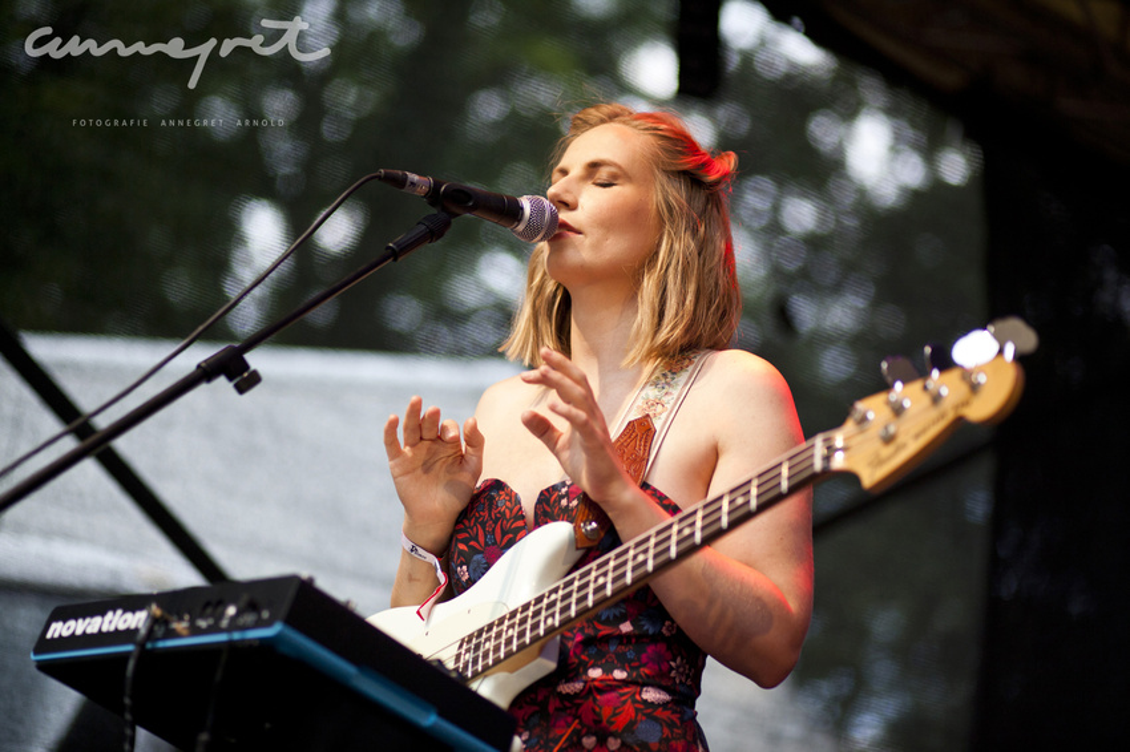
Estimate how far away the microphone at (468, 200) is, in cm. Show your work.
Edges: (378, 178), (556, 212)
Actual size parallel to the image plane ≈ 17.5 cm
Size in pixels = √((556 − 378)² + (212 − 178)²) = 181 px
Focal length ≈ 3170 px
Depth = focal length × actual size / size in pixels = 3170 × 17.5 / 181 = 306.5 cm
